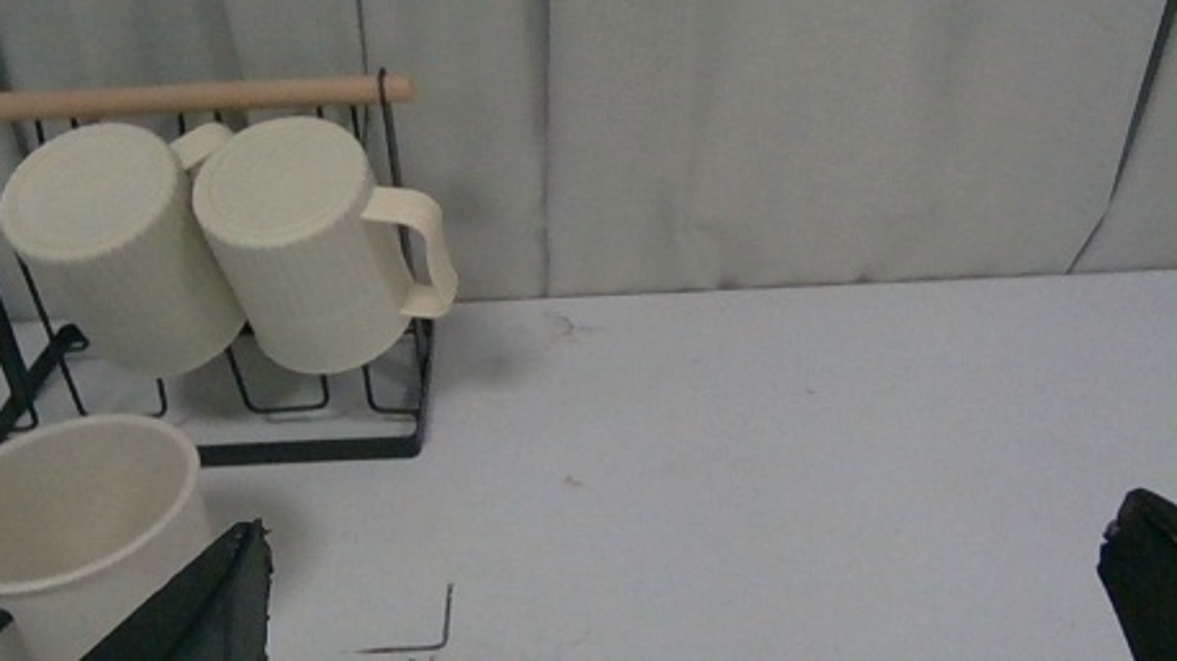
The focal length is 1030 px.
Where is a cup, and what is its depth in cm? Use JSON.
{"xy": [296, 219], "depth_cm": 41.8}
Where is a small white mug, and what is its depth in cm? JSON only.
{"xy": [80, 515], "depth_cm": 41.4}
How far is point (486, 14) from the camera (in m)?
0.53
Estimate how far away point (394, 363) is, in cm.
57.4
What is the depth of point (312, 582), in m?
0.45
